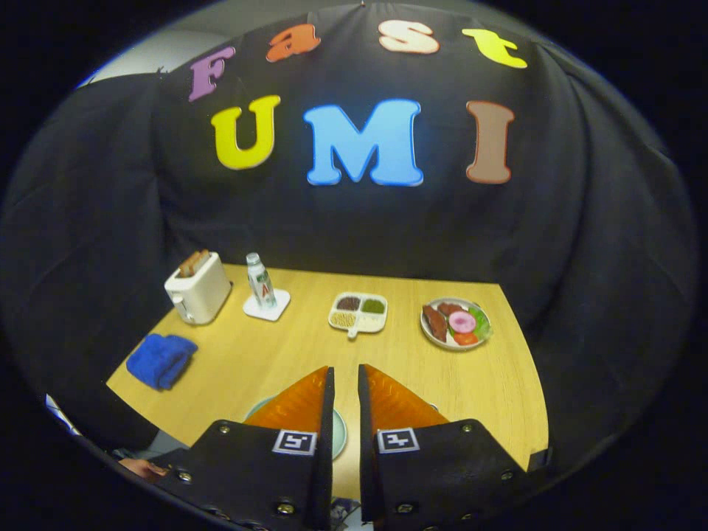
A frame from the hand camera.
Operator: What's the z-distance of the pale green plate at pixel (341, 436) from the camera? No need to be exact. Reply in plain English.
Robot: Seen from the camera, the pale green plate at pixel (341, 436) lies at a depth of 33 cm.
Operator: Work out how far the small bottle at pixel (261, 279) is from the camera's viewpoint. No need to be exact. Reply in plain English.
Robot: From the lens, the small bottle at pixel (261, 279) is about 64 cm away.
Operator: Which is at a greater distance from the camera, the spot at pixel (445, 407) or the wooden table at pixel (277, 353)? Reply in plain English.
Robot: Measured from the camera, the farther of the spot at pixel (445, 407) and the wooden table at pixel (277, 353) is the wooden table at pixel (277, 353).
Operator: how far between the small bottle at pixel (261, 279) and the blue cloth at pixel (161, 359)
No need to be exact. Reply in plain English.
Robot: The real-world distance between the small bottle at pixel (261, 279) and the blue cloth at pixel (161, 359) is approximately 38 cm.
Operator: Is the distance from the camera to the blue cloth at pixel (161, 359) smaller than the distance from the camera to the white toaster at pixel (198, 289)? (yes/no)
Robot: yes
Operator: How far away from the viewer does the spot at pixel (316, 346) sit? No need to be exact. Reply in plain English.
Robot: From the viewpoint of this photo, the spot at pixel (316, 346) is 57 cm away.
